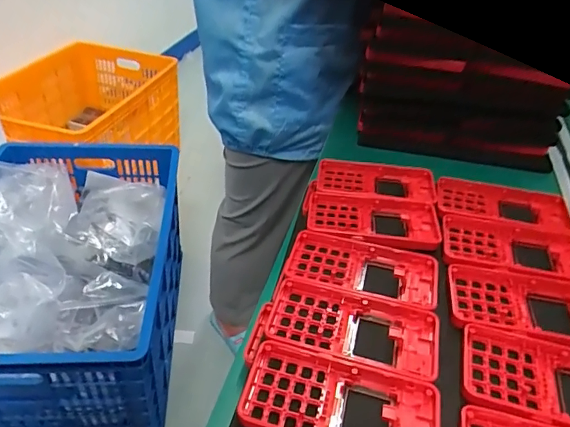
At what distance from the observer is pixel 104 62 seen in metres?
1.92

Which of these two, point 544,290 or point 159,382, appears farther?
point 159,382

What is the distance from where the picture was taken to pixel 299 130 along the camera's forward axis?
786mm

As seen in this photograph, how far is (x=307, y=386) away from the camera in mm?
313

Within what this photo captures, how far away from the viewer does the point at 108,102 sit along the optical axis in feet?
6.54

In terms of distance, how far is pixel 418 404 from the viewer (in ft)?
1.01

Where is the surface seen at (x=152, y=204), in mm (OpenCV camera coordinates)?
(-352, -23, 1189)

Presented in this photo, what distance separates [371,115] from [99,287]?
788 millimetres

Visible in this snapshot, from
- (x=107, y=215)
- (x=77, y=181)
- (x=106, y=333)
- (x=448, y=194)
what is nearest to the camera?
(x=448, y=194)

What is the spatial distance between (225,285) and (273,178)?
403 mm

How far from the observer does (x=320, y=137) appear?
82.9 cm

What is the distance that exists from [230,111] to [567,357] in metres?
0.56

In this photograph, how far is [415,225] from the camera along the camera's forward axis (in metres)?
0.47

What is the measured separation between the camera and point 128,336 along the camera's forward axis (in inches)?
38.54

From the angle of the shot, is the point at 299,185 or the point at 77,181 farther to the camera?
the point at 77,181

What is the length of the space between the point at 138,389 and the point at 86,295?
31.7 cm

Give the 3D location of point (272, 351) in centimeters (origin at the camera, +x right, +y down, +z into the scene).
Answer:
(-1.0, 9.9, 32.7)

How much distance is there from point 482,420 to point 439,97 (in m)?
0.50

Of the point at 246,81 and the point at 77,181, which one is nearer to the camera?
the point at 246,81

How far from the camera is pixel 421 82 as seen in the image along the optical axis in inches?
26.23

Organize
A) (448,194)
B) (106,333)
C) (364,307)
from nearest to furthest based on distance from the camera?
(364,307), (448,194), (106,333)

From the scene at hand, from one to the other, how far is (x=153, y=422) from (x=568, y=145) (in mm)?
890

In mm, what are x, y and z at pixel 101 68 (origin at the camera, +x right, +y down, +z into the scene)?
(-782, -619, 1886)
